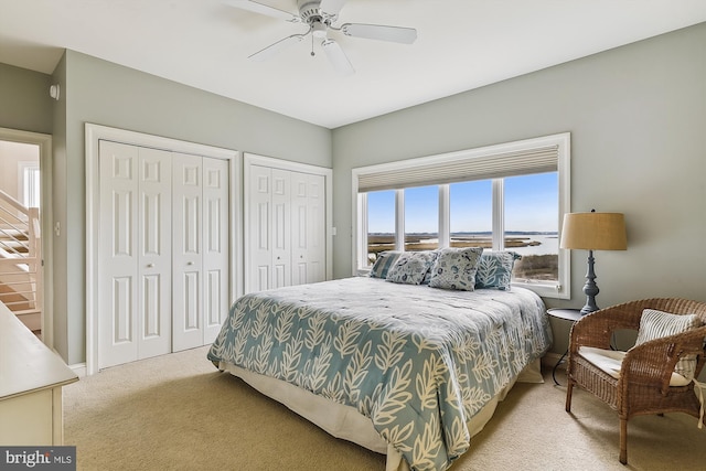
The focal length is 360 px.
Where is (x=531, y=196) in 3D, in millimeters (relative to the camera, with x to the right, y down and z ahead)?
(1689, -366, 3420)

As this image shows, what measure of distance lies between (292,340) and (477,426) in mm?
1190

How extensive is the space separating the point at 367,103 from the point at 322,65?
0.98 m

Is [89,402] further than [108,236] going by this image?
No

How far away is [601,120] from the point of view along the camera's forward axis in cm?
289

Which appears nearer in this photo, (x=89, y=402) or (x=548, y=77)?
(x=89, y=402)

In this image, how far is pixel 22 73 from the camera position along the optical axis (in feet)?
10.5

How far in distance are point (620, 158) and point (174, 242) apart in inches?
155

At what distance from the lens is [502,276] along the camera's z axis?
312 cm

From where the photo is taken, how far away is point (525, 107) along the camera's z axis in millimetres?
3309

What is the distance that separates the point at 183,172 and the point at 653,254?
408cm

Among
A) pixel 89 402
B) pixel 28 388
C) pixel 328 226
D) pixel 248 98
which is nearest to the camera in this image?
pixel 28 388

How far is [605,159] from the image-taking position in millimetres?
2883

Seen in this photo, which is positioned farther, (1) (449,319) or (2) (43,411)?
(1) (449,319)

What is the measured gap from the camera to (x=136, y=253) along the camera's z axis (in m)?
3.26

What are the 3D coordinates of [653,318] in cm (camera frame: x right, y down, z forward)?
(184, 51, 221)

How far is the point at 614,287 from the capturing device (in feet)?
9.33

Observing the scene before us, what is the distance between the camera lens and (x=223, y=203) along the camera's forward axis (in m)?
3.89

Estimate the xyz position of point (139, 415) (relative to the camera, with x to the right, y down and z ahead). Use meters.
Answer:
(-1.36, 1.14, 2.30)

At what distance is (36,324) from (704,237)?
667cm

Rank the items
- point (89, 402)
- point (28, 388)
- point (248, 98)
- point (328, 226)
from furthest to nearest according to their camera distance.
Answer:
1. point (328, 226)
2. point (248, 98)
3. point (89, 402)
4. point (28, 388)

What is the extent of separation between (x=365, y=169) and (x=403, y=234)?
3.15 ft

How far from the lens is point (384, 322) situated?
201 cm
